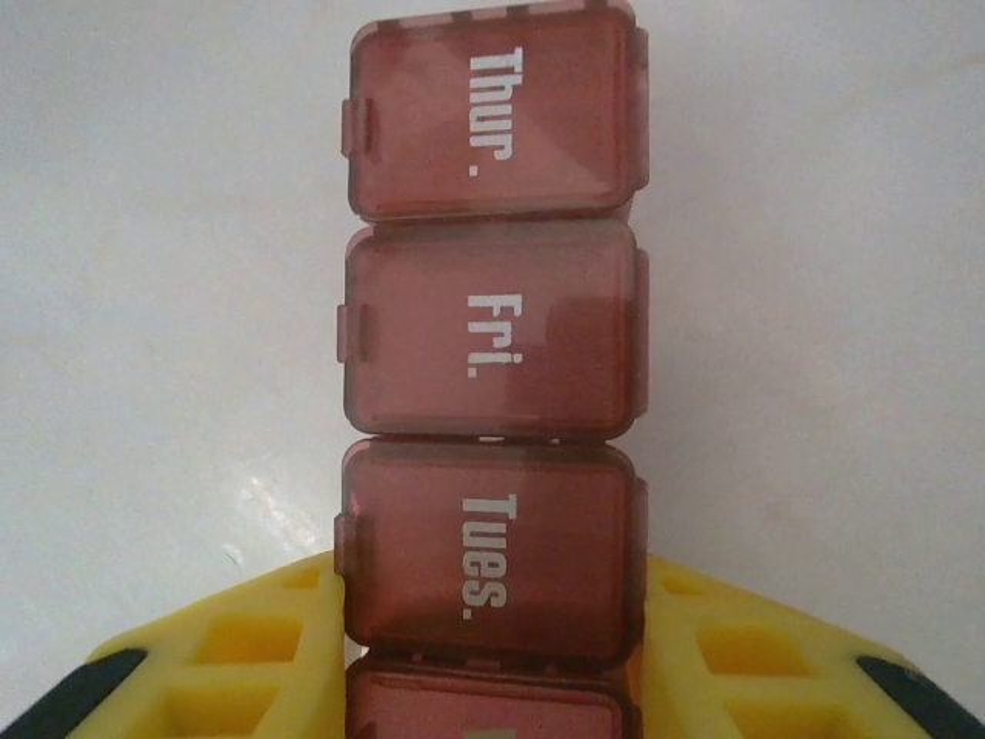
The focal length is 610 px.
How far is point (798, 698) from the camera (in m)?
0.06
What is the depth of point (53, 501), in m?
0.15
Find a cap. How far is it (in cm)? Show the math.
Location: (500, 111)
Edges: (343, 120), (647, 103)
Span in pixels = sqrt((647 - 343)**2 + (120 - 103)**2) = 304 px
Physical span ~ 3.9 cm
Distance from the camera = focal length * physical span / span in pixels = 610 * 3.9 / 304 = 7.8 cm
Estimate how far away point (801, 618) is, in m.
0.07
